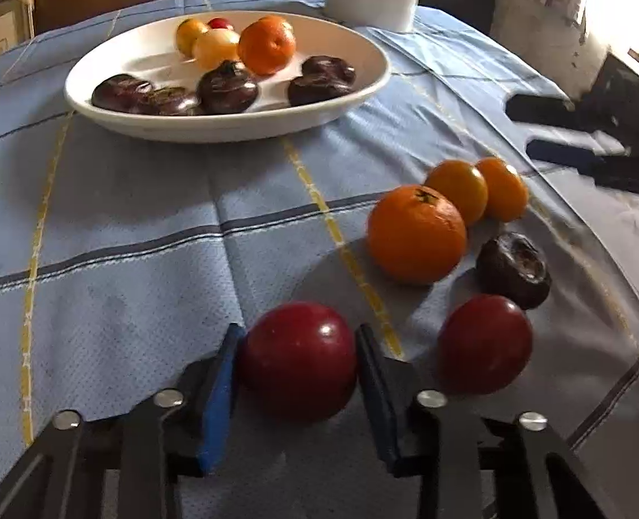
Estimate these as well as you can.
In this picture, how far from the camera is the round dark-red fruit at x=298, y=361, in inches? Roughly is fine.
4 inches
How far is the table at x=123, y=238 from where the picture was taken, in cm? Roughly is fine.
15 centimetres
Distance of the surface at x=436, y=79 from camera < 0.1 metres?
no
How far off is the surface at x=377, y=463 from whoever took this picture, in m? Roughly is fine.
0.11 metres
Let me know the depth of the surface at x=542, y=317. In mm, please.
155 millimetres
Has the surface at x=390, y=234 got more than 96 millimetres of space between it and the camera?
yes
